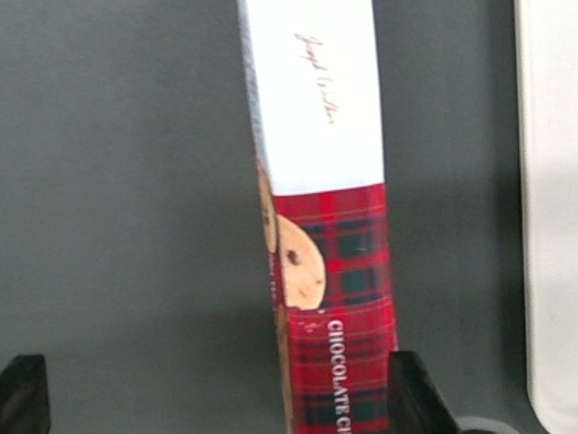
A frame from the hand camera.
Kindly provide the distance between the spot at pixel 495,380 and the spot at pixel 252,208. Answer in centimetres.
15.5 centimetres.
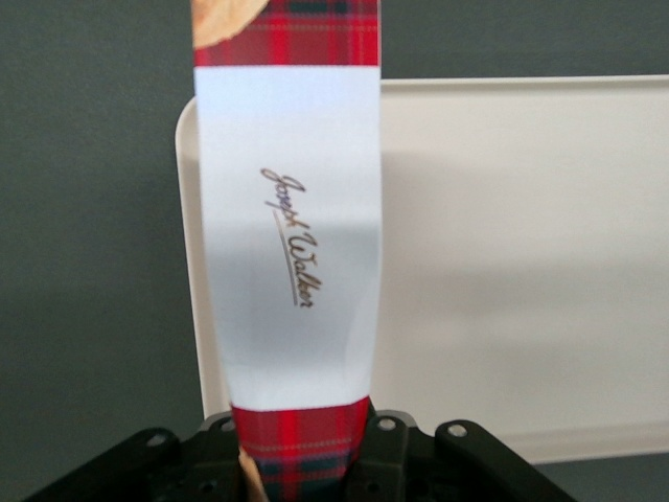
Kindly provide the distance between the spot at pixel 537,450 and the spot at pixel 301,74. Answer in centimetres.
33.9 centimetres.
